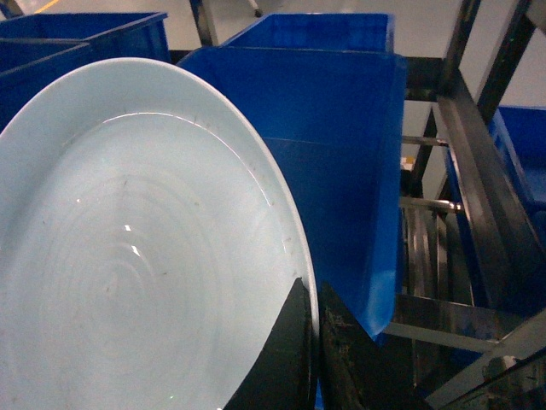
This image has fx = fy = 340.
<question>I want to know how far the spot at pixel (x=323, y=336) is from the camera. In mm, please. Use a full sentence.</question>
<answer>The image puts the spot at pixel (x=323, y=336) at a depth of 81 millimeters.</answer>
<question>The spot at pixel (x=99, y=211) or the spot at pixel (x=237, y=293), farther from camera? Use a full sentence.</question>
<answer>Between the spot at pixel (x=99, y=211) and the spot at pixel (x=237, y=293), the object deeper in the scene is the spot at pixel (x=99, y=211).</answer>
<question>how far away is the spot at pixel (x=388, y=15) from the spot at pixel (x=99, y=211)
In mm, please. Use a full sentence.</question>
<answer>The spot at pixel (x=99, y=211) and the spot at pixel (x=388, y=15) sit about 927 millimeters from each other.</answer>
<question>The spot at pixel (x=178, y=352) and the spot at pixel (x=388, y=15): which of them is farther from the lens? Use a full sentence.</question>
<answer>Checking the spot at pixel (x=178, y=352) against the spot at pixel (x=388, y=15), the farther from the camera turns out to be the spot at pixel (x=388, y=15).</answer>
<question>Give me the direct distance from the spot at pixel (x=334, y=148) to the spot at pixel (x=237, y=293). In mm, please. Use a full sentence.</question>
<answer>The distance separating the spot at pixel (x=334, y=148) and the spot at pixel (x=237, y=293) is roughly 529 millimeters.</answer>
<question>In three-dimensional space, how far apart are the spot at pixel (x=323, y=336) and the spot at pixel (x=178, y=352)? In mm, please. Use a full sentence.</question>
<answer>The spot at pixel (x=323, y=336) and the spot at pixel (x=178, y=352) are 64 millimeters apart.</answer>
